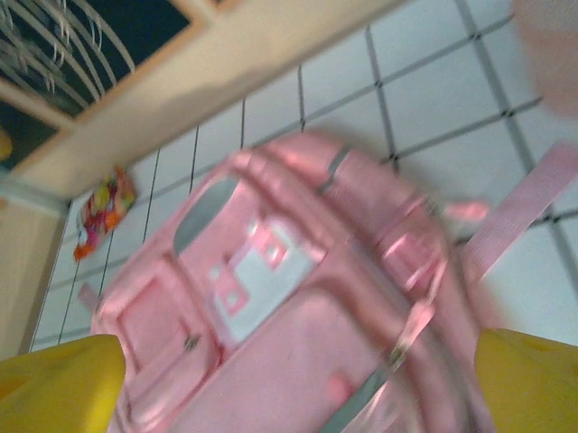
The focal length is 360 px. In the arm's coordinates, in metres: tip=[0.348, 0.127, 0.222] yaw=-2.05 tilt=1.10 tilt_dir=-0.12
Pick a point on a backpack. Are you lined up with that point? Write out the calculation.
Backpack: pixel (303, 299)
Where the gripper would land, going straight down: (455, 391)
Gap right in the image ≈ -0.091 m
Gap up in the image ≈ 0.067 m
Image right, in the arm's axes = (cos(yaw), sin(yaw)) = (cos(-2.05), sin(-2.05)) = (-0.461, -0.887)
Image up, in the arm's axes = (-sin(yaw), cos(yaw)) = (0.887, -0.461)
Move = gap right × image right + gap up × image up = -0.091 × (-0.461, -0.887) + 0.067 × (0.887, -0.461) = (0.101, 0.050) m
Goal = tip + move = (0.348, 0.127) + (0.101, 0.050) = (0.449, 0.177) m
Length of the move = √(0.101² + 0.050²) = 0.113 m
Lined up (within 0.02 m)? 0.113 ≥ 0.02, so no
